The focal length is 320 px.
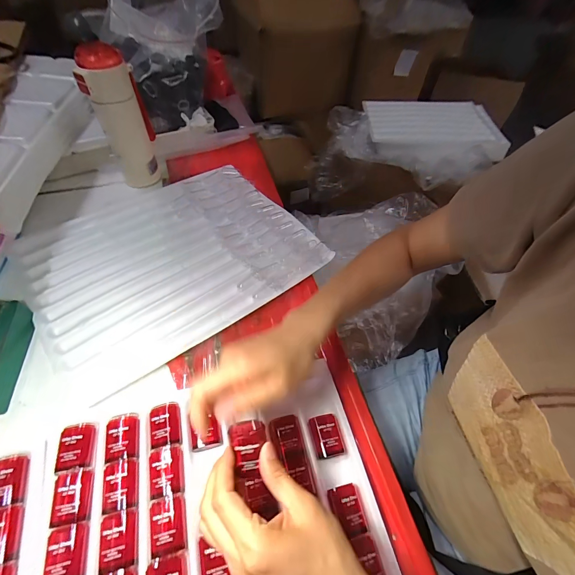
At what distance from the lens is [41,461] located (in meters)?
0.32

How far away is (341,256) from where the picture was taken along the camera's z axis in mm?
766

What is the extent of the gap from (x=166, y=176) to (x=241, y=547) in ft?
1.99

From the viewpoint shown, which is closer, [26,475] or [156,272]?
[26,475]

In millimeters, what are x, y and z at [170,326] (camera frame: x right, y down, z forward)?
(-153, 51, 411)

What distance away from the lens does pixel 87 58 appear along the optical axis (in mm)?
435

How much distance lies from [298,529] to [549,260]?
0.27 m

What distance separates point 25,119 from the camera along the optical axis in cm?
49.1

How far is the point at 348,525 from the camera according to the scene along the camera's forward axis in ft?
0.95

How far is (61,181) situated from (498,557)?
0.81 meters

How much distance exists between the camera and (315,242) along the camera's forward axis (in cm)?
49.5

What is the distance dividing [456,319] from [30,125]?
1027 mm

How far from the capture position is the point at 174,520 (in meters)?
0.28

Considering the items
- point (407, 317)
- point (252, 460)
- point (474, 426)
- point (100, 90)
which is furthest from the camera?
point (407, 317)

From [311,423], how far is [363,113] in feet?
3.57

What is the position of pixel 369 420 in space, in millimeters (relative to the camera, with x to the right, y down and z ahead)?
(97, 158, 376)

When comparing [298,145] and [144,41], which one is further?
[298,145]

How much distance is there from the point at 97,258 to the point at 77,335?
132 mm

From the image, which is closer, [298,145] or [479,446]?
[479,446]

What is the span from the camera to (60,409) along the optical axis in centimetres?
34.4

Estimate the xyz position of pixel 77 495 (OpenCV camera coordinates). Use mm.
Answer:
(-193, 191, 290)

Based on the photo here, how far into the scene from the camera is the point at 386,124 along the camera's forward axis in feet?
3.49

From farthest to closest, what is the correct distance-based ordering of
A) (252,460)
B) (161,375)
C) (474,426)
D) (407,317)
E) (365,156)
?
(365,156) > (407,317) > (161,375) > (474,426) > (252,460)
